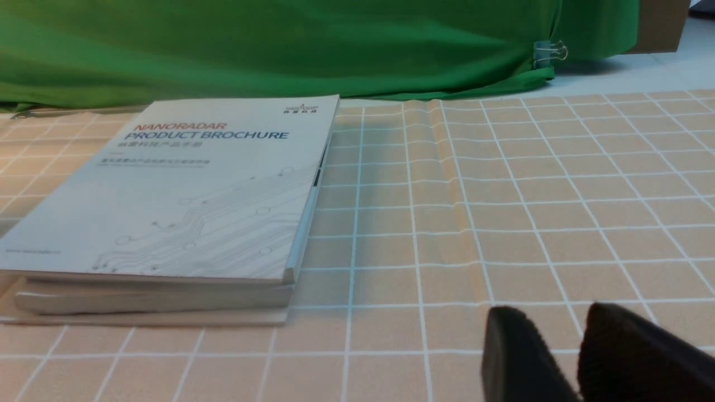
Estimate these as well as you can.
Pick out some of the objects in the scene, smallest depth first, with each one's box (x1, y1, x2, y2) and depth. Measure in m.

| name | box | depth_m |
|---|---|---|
| green cloth | [554, 0, 640, 62] | 0.576 |
| metal binder clip | [533, 40, 568, 69] | 0.578 |
| green cloth | [0, 0, 562, 110] | 0.613 |

